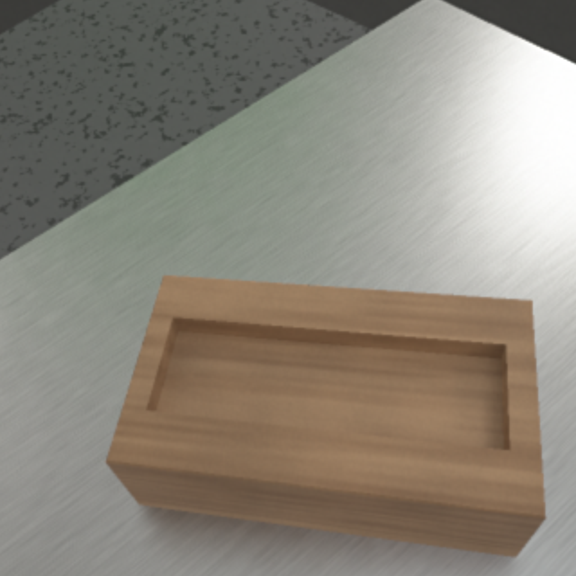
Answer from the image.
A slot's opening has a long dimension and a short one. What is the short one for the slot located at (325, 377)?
approx. 32 millimeters
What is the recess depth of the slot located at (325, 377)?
approx. 8 millimeters
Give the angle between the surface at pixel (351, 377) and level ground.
approx. 0 deg
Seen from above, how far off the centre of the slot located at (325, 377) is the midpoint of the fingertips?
approx. 71 millimeters
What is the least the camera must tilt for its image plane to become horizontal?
approx. 37 deg
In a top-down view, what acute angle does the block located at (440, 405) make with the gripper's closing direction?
approx. 10 deg
